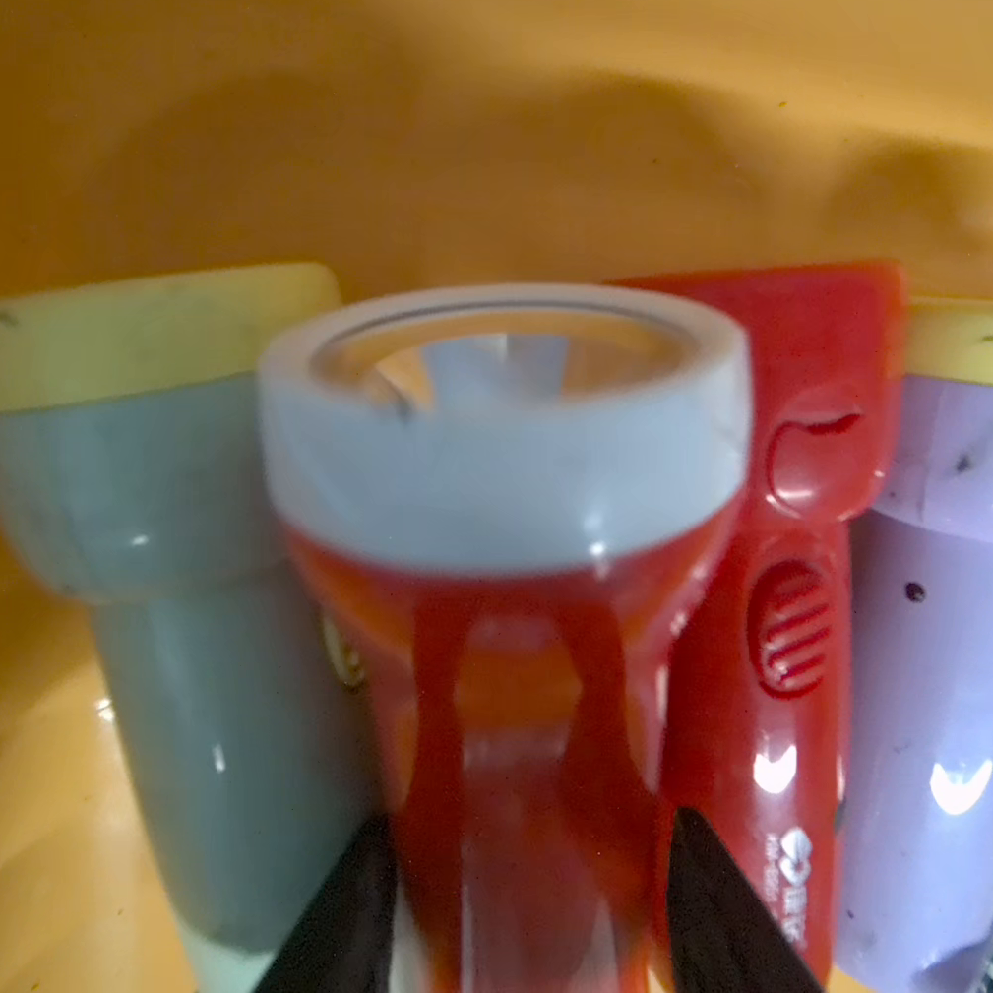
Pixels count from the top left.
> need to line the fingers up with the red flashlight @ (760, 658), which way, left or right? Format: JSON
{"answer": "right"}
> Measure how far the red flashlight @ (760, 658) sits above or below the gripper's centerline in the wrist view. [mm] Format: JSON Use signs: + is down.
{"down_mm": -22}
